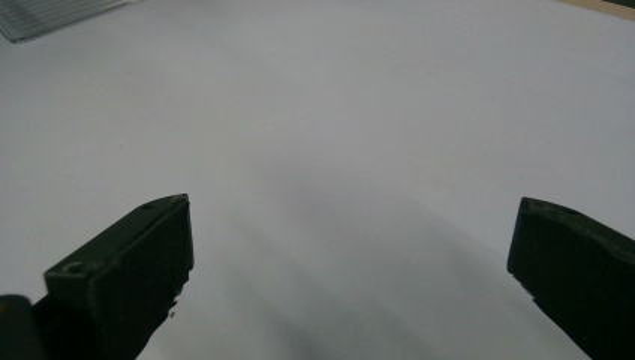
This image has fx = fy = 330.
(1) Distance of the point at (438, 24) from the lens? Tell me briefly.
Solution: Somewhere near 27.8 centimetres.
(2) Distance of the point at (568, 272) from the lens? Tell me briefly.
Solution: Somewhere near 7.1 centimetres.
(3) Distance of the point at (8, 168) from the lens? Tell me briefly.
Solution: Somewhere near 17.9 centimetres.
